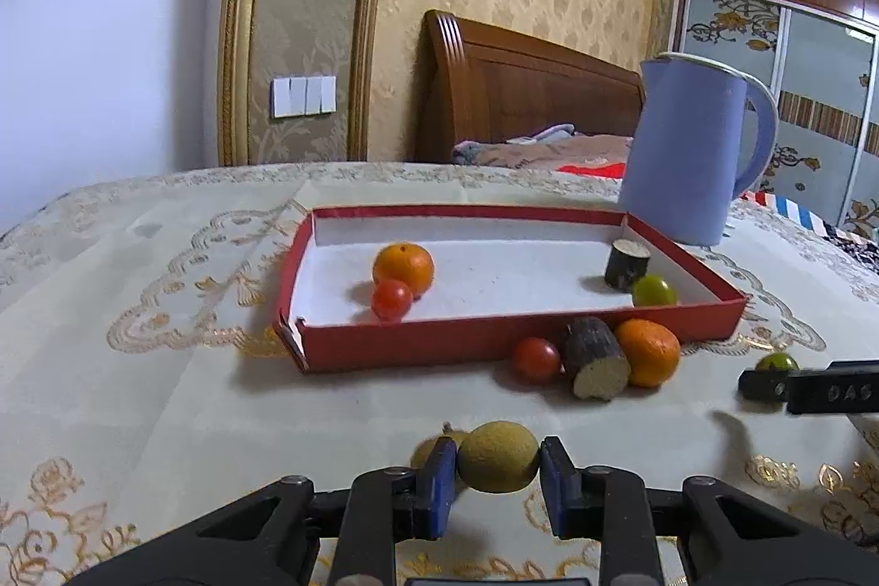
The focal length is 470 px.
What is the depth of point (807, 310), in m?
0.417
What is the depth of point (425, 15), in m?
1.124
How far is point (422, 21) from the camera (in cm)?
112.6
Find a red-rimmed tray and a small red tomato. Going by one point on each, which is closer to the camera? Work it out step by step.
Red-rimmed tray: pixel (517, 273), depth ≈ 38.3 cm
Small red tomato: pixel (534, 358), depth ≈ 25.6 cm
Comparison: 25.6 < 38.3
Closer: small red tomato
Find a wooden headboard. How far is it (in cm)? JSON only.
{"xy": [500, 84], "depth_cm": 138.0}
